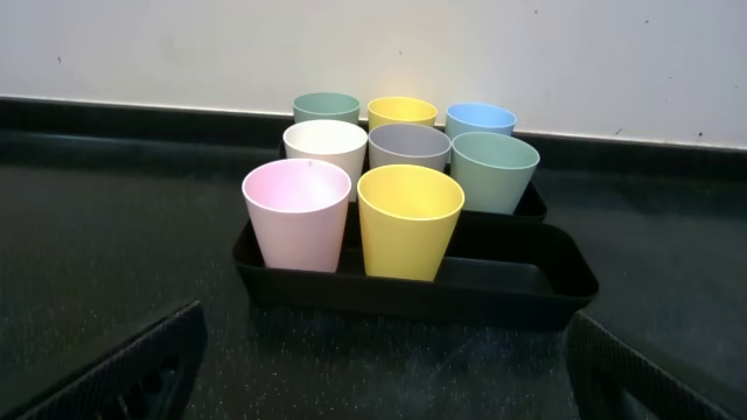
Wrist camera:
teleop here, will the pink cup at 298,216 fit between the pads at 3 centimetres open? Answer yes or no. no
Length of the straight line joining the tray at 514,293 and the pink cup at 298,216 in centimeters? Round it. Write numbers in words. fifteen centimetres
Where along the depth axis is the tray at 514,293, counting from the camera in centimeters? Round it. Write numbers in words. twenty-six centimetres
